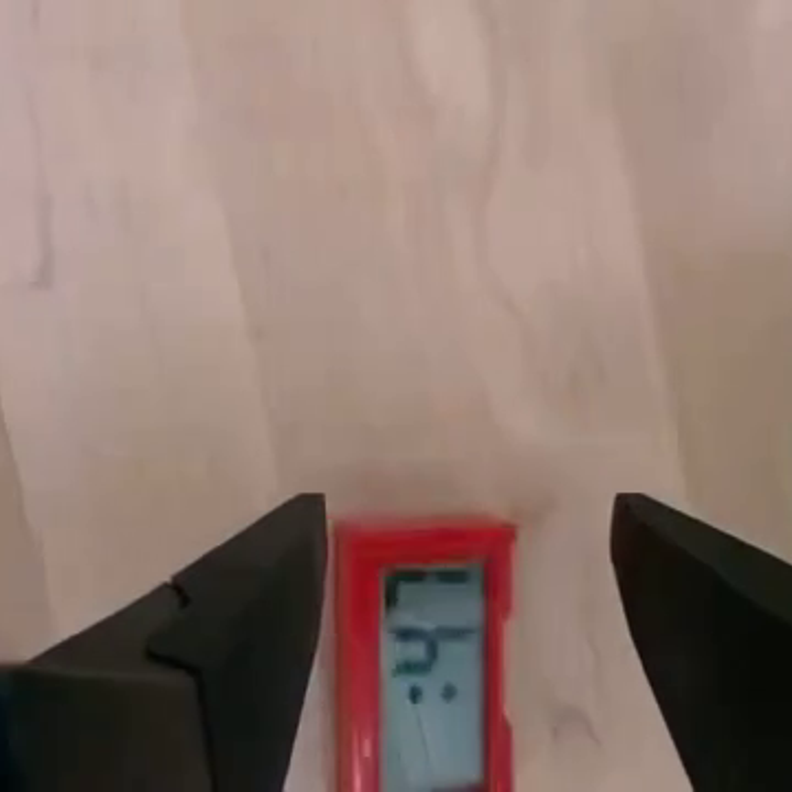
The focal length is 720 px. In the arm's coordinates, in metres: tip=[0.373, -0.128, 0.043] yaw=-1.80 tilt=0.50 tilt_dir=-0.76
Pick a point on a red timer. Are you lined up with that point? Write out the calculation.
Red timer: pixel (423, 568)
Going straight down, the gripper lands at: (394, 499)
Error right in the picture ~ 0.003 m
Error up in the picture ~ -0.014 m
Picture right, in the arm's axes = (cos(yaw), sin(yaw)) = (cos(-1.80), sin(-1.80)) = (-0.227, -0.974)
Picture up, in the arm's axes = (-sin(yaw), cos(yaw)) = (0.974, -0.227)
Move = error right * picture right + error up * picture up = 0.003 * (-0.227, -0.974) + (-0.014) * (0.974, -0.227) = (-0.014, 0.000) m
Target = tip + move = (0.373, -0.128) + (-0.014, 0.000) = (0.359, -0.128) m
Distance to move = sqrt((-0.014)**2 + 0.000**2) = 0.014 m
Lined up (within 0.02 m)? 0.014 < 0.02, so yes
